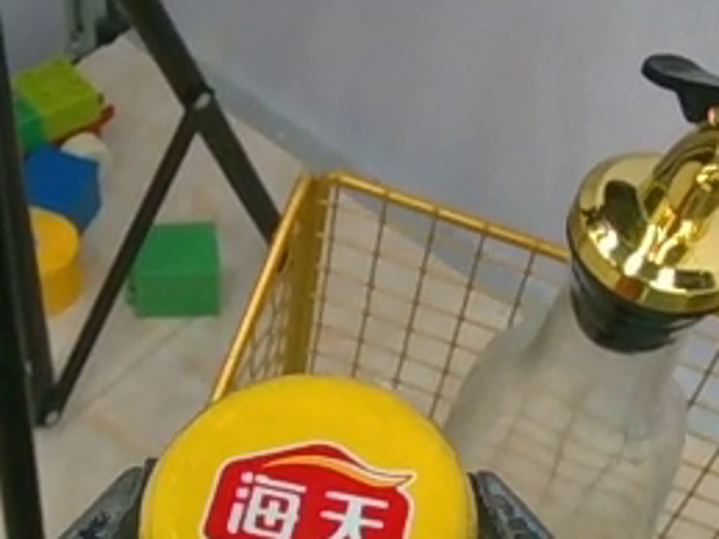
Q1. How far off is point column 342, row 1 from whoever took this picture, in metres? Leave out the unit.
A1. 0.612

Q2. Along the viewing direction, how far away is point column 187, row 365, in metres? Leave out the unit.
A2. 0.554

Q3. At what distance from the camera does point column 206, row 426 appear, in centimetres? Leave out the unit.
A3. 12.4

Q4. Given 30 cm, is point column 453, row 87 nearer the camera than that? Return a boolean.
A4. False

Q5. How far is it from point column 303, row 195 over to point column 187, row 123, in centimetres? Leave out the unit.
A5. 16.1

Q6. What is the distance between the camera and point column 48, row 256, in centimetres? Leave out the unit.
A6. 54.9

